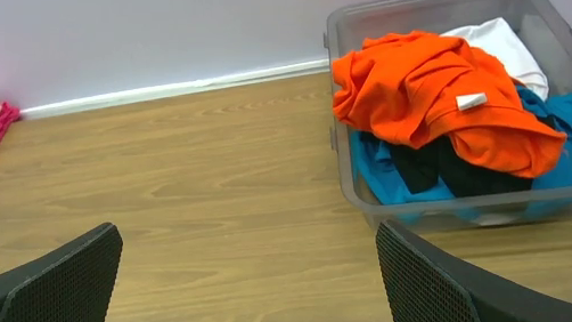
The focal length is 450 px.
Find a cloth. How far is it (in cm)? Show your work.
Location: (402, 83)
Opposite edges: (333, 66), (536, 119)
Size in pixels = √((536 - 333)² + (119 - 66)²) = 210 px
Actual size ≈ 22.3 cm
Depth = focal length · actual size / size in pixels = 450 · 22.3 / 210 = 47.8 cm
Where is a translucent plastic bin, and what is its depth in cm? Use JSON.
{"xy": [570, 61], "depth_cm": 54.9}
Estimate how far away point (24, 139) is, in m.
0.841
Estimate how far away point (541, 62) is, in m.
0.626
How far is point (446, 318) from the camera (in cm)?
9.5
